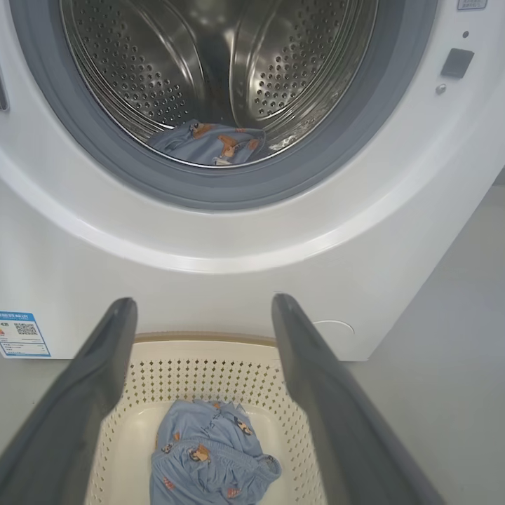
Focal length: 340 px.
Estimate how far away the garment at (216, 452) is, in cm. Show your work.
Physical size ≈ 13.5 cm
Opposite edges: (155, 452), (262, 452)
Size in pixels = 262 - 155 = 107 px
Distance from the camera = focal length * physical size / size in pixels = 340 * 13.5 / 107 = 42.9 cm
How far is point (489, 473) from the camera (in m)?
0.463
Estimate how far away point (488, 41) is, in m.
0.272
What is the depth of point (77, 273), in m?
0.399
